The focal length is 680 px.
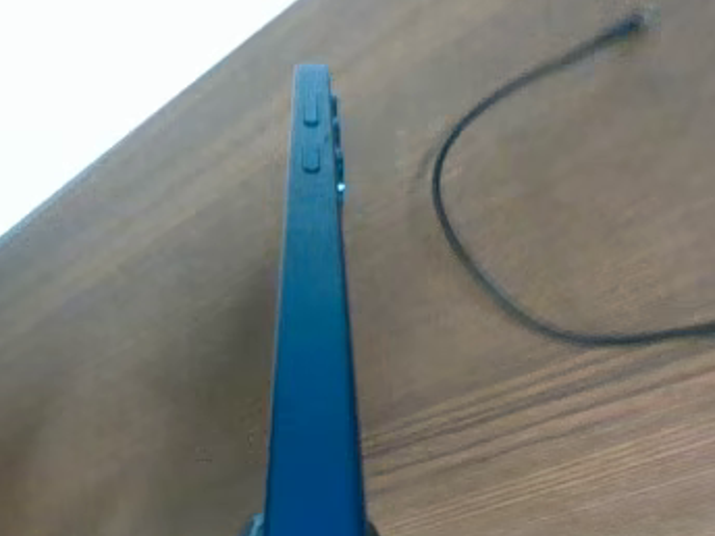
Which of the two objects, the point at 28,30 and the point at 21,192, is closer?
the point at 28,30

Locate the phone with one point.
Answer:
[312,327]

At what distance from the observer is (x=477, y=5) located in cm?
46.5

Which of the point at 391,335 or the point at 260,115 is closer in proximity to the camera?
the point at 391,335

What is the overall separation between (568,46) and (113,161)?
1.452ft

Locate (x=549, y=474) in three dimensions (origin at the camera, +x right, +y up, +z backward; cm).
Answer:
(9.3, -10.1, -32.8)

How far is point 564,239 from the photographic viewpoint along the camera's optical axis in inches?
14.53

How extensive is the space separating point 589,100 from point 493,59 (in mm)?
76

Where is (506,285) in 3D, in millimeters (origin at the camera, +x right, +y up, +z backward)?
(82, -10, -378)

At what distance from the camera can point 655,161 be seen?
1.174ft

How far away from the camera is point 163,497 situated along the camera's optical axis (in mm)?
466

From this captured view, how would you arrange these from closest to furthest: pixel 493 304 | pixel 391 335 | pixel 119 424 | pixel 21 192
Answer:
pixel 493 304 < pixel 391 335 < pixel 119 424 < pixel 21 192

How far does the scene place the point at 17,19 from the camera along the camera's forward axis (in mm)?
545

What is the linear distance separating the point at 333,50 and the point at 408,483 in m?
0.333

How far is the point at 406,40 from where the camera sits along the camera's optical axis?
491mm

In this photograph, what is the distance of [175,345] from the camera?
0.514 meters

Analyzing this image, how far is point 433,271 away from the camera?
1.341 feet

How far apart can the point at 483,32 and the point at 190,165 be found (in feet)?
0.888
